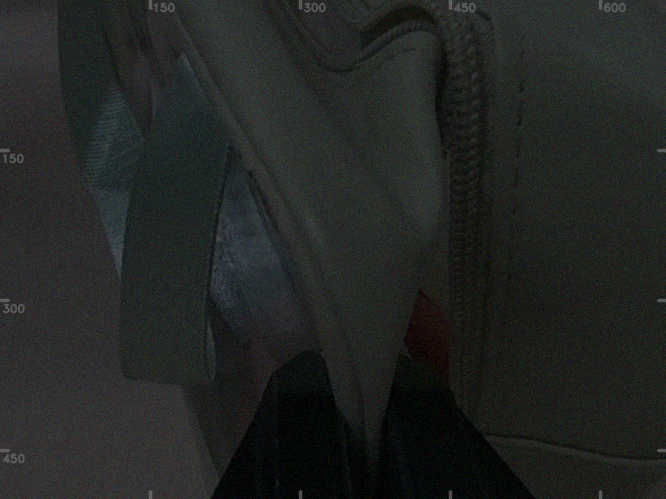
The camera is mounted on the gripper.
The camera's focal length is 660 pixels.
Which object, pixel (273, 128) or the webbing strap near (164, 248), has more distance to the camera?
The webbing strap near (164, 248)
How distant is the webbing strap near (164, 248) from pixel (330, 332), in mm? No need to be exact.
59 millimetres
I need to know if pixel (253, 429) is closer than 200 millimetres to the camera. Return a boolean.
True
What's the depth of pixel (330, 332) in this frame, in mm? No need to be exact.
73 millimetres
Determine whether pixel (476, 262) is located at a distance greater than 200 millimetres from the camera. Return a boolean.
False
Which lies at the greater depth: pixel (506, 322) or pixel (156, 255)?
Pixel (156, 255)
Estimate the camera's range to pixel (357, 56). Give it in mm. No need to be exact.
94 millimetres
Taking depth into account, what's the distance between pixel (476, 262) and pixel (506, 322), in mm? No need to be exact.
13 millimetres
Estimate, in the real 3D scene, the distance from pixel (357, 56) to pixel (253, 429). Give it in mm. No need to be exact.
53 millimetres
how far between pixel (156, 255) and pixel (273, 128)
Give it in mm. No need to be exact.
56 millimetres
